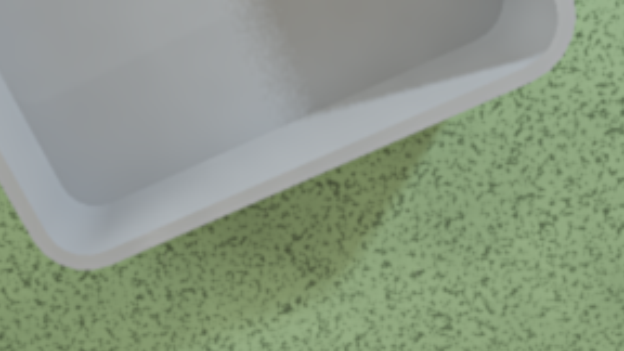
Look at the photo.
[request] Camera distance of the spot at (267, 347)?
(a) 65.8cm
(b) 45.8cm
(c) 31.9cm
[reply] b
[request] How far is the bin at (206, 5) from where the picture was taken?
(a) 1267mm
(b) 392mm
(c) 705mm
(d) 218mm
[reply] b
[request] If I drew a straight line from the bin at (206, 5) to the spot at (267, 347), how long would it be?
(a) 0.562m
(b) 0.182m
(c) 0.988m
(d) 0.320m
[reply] b
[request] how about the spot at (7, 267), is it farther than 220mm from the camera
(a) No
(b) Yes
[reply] b
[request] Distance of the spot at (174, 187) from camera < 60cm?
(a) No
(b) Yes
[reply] b
